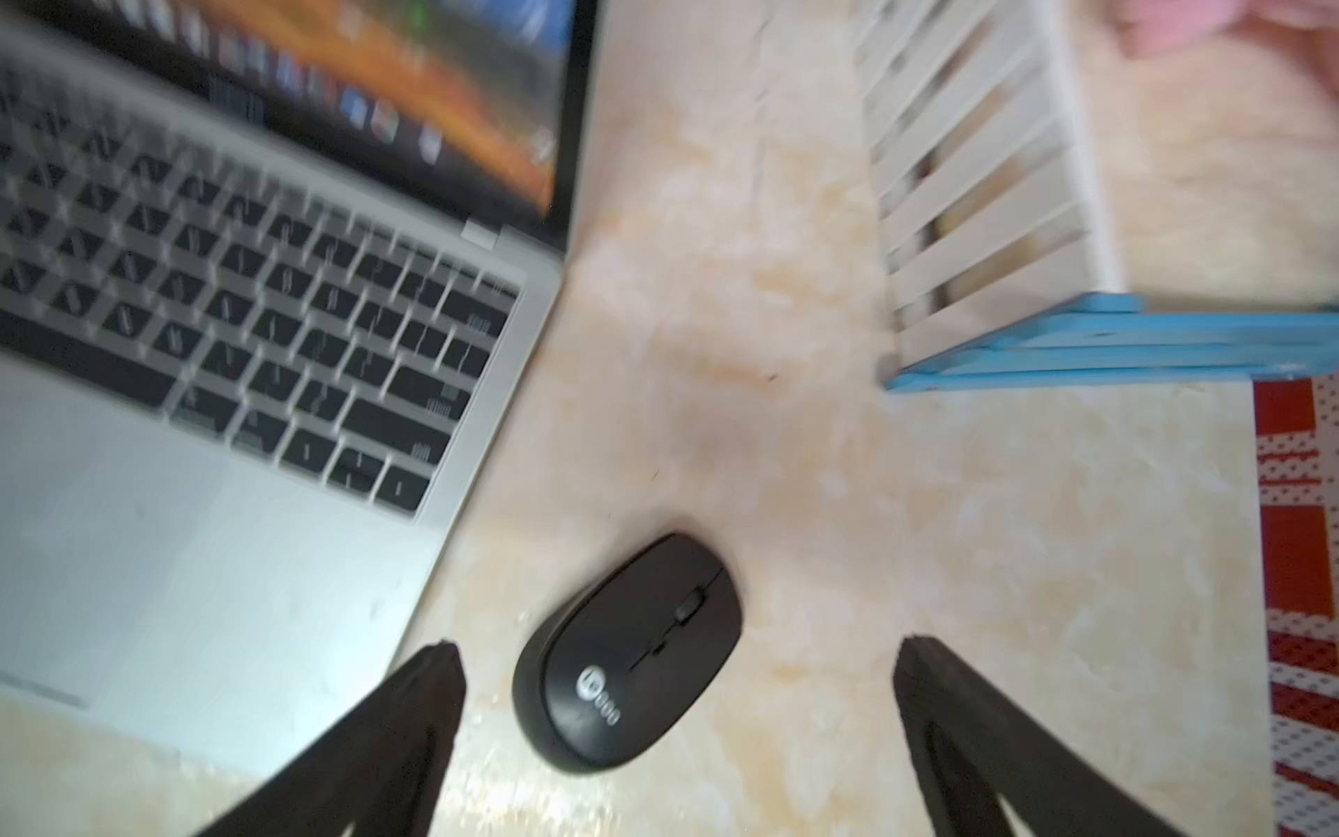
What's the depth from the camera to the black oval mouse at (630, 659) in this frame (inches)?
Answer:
~6.9in.
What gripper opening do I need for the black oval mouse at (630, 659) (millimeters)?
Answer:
~60mm.
